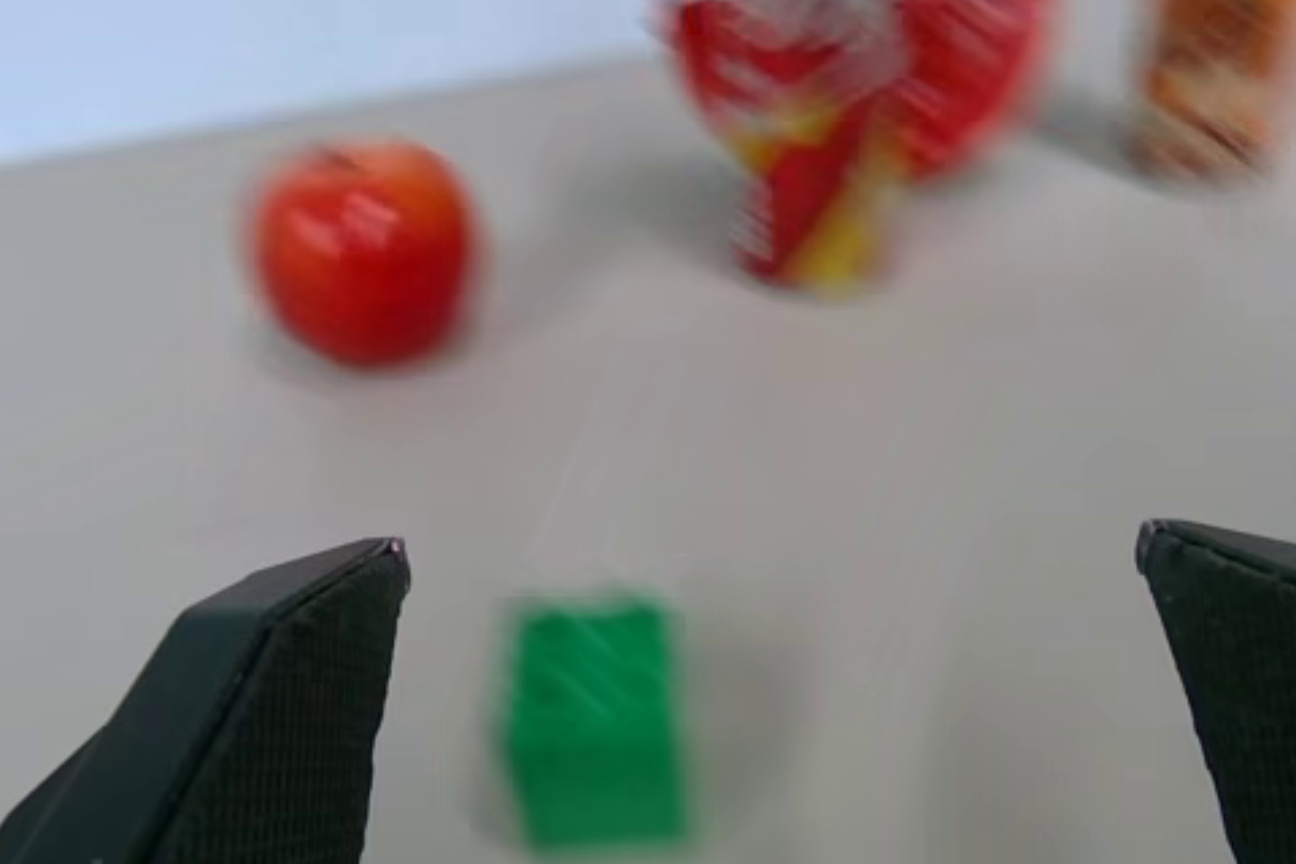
Would you mind estimating how wide the green cube is (centimetres)? No need to be exact.
-> 3 cm.
What would a ruler say the green cube is, lengthwise?
(a) 10 cm
(b) 5 cm
(c) 48 cm
(d) 22 cm
-> b
Estimate the camera's range to the green cube.
(a) 18 cm
(b) 39 cm
-> a
